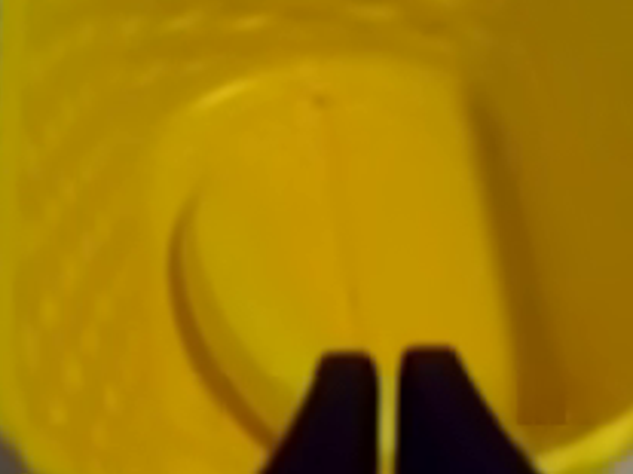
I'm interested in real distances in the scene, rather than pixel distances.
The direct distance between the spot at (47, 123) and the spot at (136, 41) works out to 7.3 centimeters.
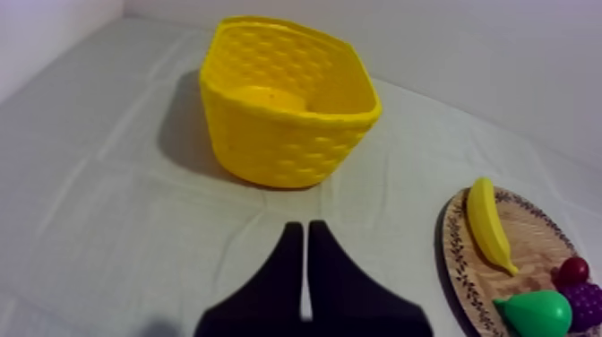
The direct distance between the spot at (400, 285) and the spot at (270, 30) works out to 37.8 centimeters.
